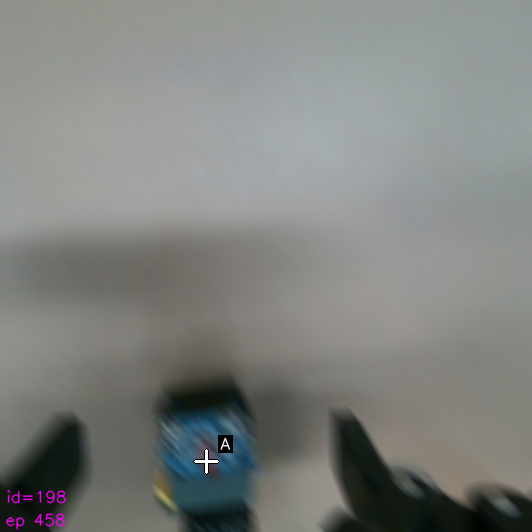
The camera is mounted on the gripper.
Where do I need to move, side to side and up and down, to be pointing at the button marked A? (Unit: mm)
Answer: left 1, down 10
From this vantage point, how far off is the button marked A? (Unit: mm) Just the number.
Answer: 155
